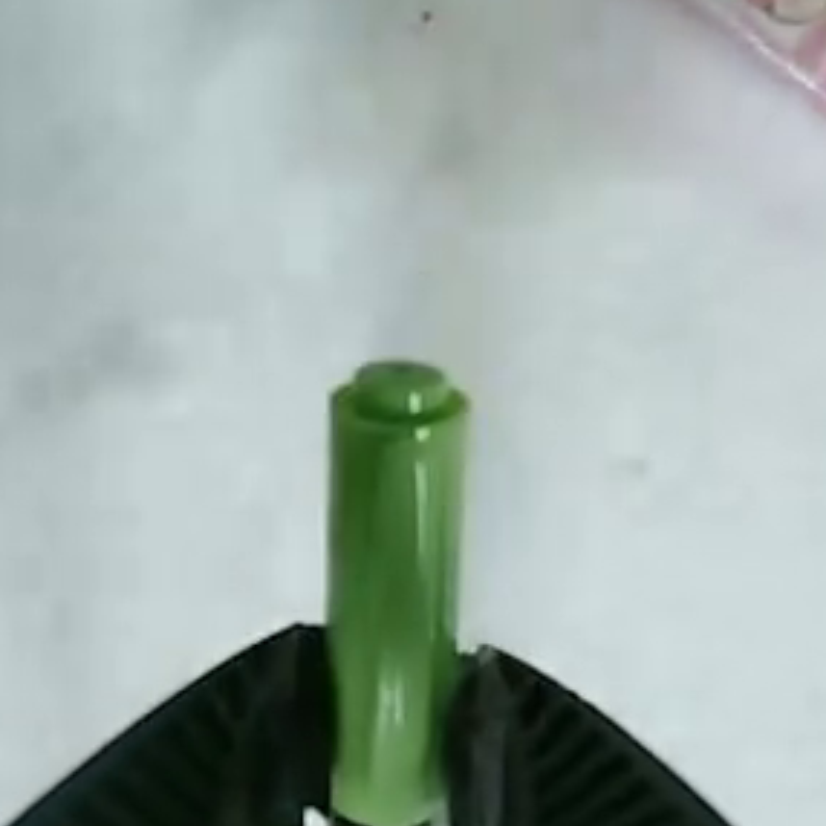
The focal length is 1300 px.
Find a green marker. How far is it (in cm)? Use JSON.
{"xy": [397, 417], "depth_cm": 11.8}
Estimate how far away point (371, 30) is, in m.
0.165
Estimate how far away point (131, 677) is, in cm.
20.7
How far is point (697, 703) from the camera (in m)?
0.210
